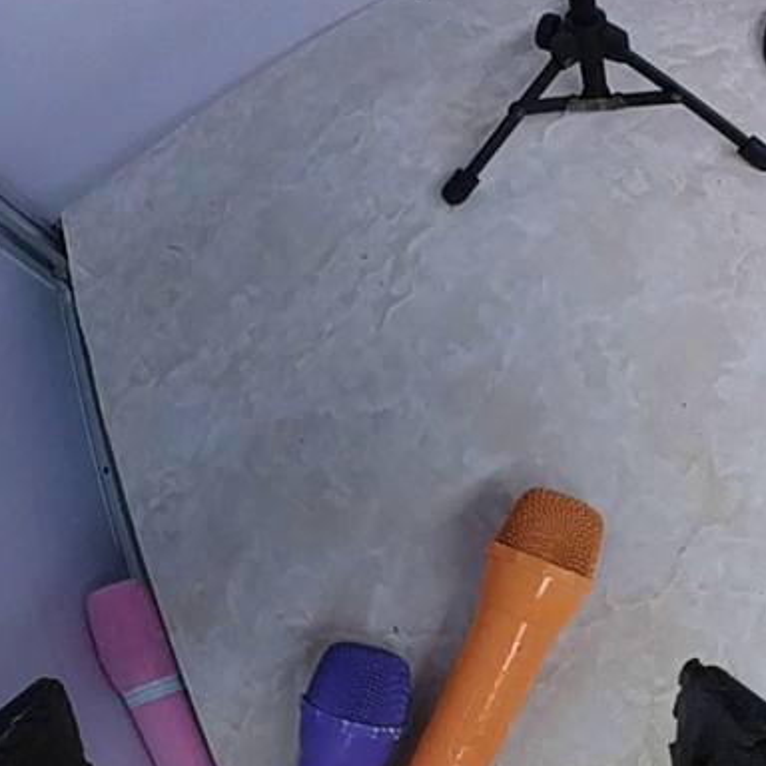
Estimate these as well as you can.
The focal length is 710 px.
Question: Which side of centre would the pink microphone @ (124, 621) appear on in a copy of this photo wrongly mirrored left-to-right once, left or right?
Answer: Right.

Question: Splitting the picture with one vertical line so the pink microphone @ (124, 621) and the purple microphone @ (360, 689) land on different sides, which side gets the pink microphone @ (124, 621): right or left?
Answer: Left.

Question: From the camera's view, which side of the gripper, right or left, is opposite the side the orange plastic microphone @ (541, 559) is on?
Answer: Left.

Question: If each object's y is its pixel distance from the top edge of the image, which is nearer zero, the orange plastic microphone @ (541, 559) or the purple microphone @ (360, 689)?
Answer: The orange plastic microphone.

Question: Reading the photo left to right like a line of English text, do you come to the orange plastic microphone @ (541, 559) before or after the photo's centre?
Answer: After.

